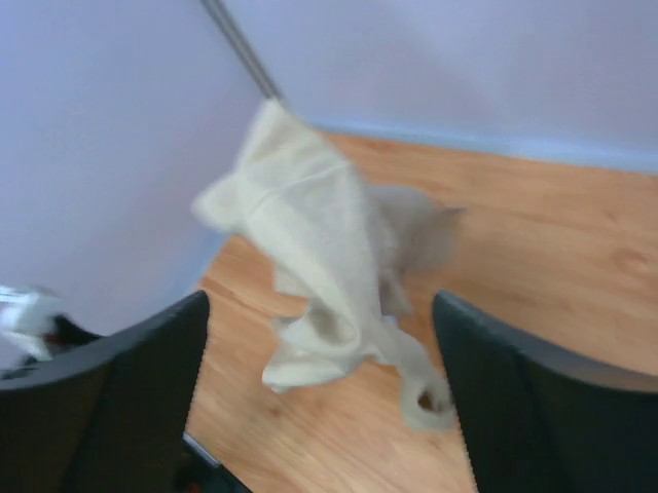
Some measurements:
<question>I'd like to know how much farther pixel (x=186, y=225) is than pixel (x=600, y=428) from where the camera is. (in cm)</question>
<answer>Around 84 cm deeper.</answer>
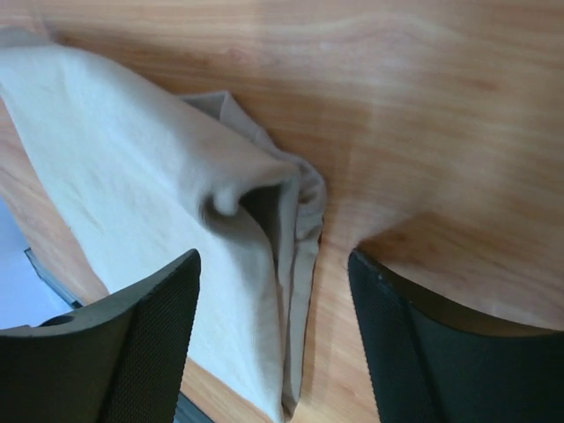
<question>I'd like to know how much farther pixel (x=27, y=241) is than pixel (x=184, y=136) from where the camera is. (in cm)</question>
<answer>Around 56 cm deeper.</answer>
